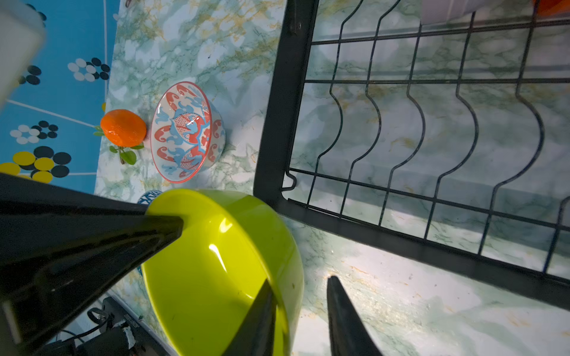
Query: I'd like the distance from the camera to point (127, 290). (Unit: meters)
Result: 0.397 meters.
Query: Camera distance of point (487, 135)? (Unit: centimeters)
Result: 16.7 centimeters.
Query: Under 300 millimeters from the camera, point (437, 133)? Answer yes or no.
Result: Yes.
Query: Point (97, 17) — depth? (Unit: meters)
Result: 0.455 meters.
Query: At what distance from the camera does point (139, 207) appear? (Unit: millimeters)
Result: 116 millimeters.
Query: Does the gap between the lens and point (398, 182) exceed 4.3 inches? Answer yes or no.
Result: Yes.
